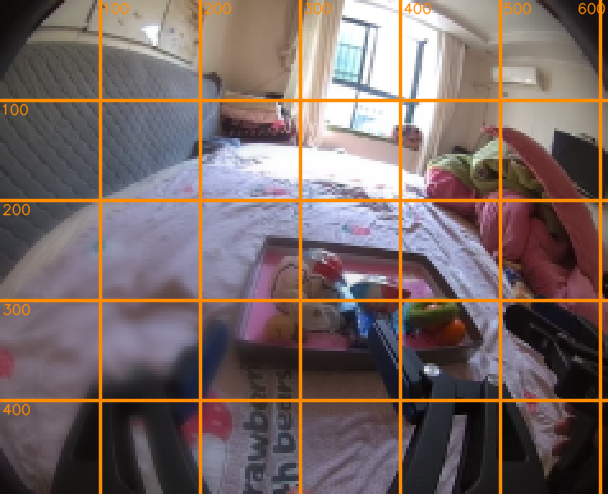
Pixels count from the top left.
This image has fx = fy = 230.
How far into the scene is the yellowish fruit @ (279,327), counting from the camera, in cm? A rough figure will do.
23
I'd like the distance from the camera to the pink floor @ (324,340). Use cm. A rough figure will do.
25
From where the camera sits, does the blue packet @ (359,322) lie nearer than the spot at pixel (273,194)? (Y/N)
Y
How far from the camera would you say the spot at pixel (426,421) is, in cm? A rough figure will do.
5
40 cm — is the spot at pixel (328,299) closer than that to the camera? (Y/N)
Y
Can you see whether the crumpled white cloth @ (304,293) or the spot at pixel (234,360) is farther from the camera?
crumpled white cloth @ (304,293)
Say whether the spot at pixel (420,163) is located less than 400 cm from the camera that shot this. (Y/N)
Y
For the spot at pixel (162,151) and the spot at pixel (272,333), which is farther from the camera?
spot at pixel (162,151)
